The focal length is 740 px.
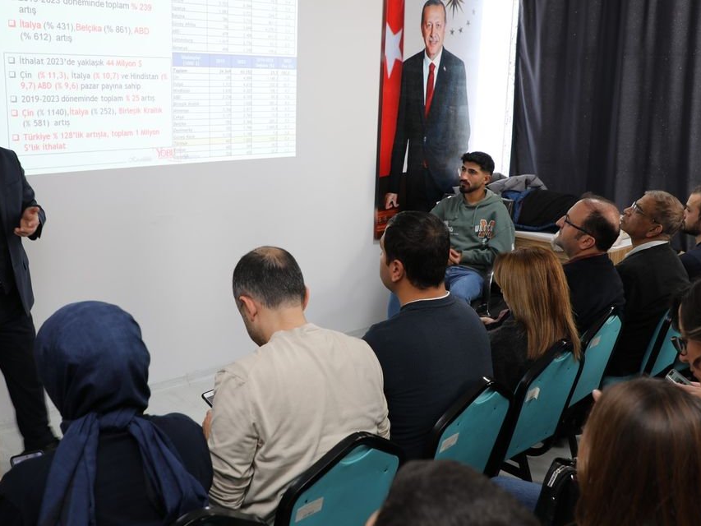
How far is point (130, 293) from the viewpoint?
3664 mm

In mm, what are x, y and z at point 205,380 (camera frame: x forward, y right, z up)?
(4074, -809, -654)

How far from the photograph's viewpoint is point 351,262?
4850 mm

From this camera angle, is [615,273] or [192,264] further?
[192,264]

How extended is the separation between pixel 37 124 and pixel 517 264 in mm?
2158

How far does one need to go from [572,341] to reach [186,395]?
84.9 inches

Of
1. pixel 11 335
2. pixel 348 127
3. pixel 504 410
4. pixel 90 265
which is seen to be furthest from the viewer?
pixel 348 127

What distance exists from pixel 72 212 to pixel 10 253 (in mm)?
602

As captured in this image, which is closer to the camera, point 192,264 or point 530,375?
point 530,375

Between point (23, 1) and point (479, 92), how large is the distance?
338 cm

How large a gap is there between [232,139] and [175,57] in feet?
1.79

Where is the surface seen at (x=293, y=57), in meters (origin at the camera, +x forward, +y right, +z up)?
(4.18, -0.33, 1.17)

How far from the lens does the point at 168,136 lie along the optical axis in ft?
12.0

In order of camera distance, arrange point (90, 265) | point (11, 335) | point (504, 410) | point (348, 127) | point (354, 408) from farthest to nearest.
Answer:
point (348, 127), point (90, 265), point (11, 335), point (504, 410), point (354, 408)

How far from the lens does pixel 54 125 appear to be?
128 inches

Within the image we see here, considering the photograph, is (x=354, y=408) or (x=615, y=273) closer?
(x=354, y=408)

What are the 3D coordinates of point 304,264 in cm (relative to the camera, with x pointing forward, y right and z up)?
(454, -29, -1)

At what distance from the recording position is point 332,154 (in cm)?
455

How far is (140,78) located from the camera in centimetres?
349

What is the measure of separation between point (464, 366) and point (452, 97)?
345 centimetres

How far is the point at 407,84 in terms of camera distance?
488cm

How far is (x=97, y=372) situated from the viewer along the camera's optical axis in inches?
52.2

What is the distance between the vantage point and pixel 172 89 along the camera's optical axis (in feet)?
11.9
